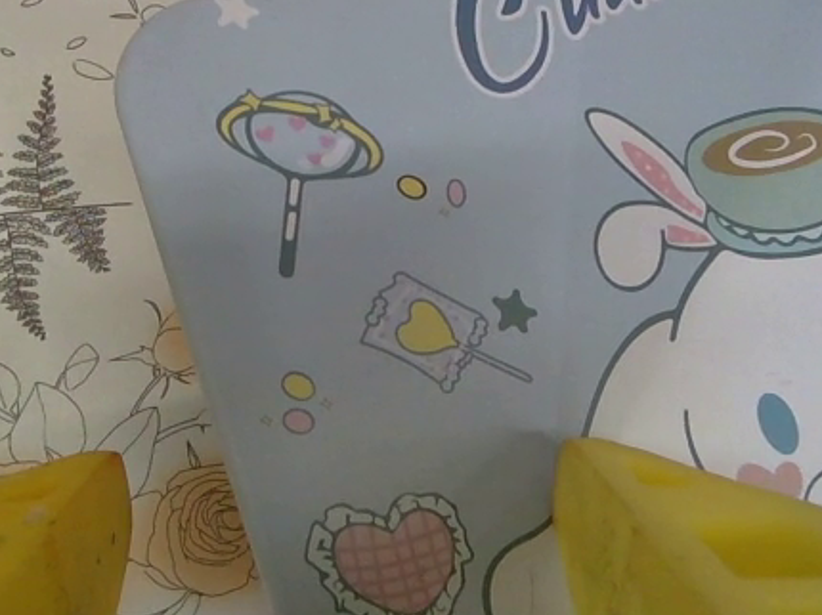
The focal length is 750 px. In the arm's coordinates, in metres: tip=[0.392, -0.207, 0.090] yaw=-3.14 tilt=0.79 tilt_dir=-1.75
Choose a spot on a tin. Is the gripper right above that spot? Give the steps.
Tin: at (475, 172)
Where the gripper would land: (337, 482)
Offset right in the picture: about 0.019 m
Offset up in the picture: about 0.041 m
Picture right, in the arm's axes = (cos(yaw), sin(yaw)) = (cos(-3.14), sin(-3.14)) = (-1.000, -0.002)
Picture up, in the arm's axes = (-sin(yaw), cos(yaw)) = (0.002, -1.000)
Move = offset right * picture right + offset up * picture up = 0.019 * (-1.000, -0.002) + 0.041 * (0.002, -1.000) = (-0.019, -0.041) m
Target = tip + move = (0.392, -0.207) + (-0.019, -0.041) = (0.373, -0.248) m
Length of the move = sqrt((-0.019)^2 + (-0.041)^2) = 0.045 m
Lined up (within 0.02 m)? 0.045 >= 0.02, so no
